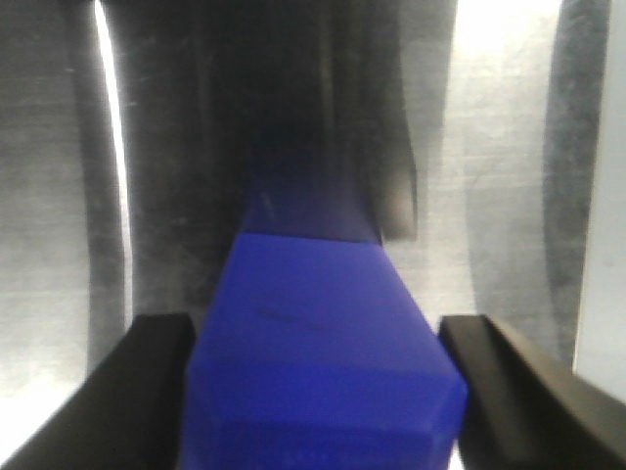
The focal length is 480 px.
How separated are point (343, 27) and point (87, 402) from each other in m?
0.104

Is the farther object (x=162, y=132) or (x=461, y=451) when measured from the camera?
(x=162, y=132)

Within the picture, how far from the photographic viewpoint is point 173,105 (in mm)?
129

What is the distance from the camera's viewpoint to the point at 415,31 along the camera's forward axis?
0.422 feet

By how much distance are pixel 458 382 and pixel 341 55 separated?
3.49 inches

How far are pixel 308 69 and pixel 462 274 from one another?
75mm

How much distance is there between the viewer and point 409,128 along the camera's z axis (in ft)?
0.443

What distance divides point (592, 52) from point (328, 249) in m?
0.091

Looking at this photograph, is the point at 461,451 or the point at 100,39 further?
the point at 100,39

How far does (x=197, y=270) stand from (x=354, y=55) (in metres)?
0.075

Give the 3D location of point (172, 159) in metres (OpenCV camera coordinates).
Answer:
(-0.038, -0.017, 0.132)

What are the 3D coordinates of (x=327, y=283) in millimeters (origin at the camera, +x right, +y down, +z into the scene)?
(3, 14, 107)

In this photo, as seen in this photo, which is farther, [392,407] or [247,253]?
[247,253]

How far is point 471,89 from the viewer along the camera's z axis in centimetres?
13.4

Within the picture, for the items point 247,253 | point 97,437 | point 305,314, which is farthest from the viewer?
point 247,253

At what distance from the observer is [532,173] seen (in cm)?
14.1

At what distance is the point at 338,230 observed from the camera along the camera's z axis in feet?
0.464

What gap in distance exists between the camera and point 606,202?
146 mm

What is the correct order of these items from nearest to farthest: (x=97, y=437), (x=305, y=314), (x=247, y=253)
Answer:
(x=97, y=437), (x=305, y=314), (x=247, y=253)

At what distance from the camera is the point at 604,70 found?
137 mm

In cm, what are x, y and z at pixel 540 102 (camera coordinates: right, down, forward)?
(6.3, -3.3, 13.6)

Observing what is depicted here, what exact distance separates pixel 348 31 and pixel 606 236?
9.9 cm

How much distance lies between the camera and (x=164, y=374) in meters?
0.084
